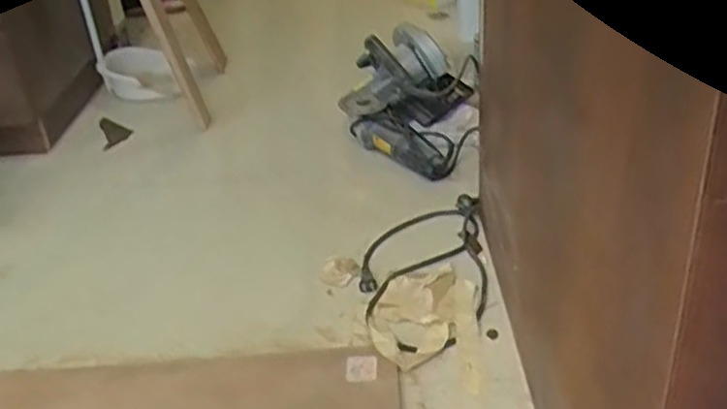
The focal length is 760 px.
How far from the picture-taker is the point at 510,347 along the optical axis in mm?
1022

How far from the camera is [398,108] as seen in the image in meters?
1.482

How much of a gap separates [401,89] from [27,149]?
2.453ft

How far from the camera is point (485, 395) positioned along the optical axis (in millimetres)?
962

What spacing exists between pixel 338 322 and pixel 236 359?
0.503 ft

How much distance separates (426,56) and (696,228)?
112.0 centimetres

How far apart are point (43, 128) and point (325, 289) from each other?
2.206 feet

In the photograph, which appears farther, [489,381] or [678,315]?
[489,381]

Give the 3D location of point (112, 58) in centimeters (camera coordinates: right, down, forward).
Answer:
(-54.3, -31.6, 164.1)

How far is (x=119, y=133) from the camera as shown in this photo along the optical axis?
58.41 inches

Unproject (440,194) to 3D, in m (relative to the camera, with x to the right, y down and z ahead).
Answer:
(0.141, -0.019, 1.382)

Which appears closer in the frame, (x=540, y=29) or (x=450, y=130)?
(x=540, y=29)

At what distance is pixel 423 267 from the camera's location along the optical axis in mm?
1173

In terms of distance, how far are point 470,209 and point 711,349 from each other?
820mm

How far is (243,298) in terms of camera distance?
167.5 centimetres

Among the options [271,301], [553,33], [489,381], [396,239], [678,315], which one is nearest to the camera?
[678,315]

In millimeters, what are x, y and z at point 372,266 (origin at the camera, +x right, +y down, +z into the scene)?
(14, 96, 1175)

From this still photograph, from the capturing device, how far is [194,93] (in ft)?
4.953

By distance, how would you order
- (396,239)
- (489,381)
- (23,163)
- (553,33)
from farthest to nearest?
1. (23,163)
2. (396,239)
3. (489,381)
4. (553,33)

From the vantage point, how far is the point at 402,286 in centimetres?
113.7

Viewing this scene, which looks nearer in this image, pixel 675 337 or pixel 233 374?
pixel 675 337

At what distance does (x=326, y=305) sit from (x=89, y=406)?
1.163 feet

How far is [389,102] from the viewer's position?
1.462m
